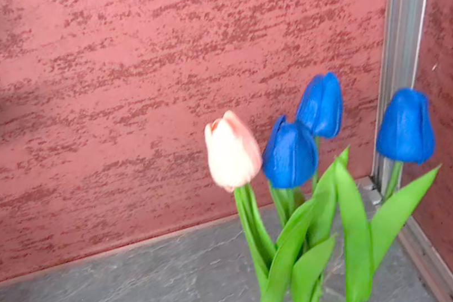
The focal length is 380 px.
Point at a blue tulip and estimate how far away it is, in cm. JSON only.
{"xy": [290, 155], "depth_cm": 24.3}
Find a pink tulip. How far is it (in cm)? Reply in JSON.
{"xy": [234, 160], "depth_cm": 23.4}
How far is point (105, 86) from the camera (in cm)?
45.1
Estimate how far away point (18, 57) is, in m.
0.409
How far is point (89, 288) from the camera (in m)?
0.552
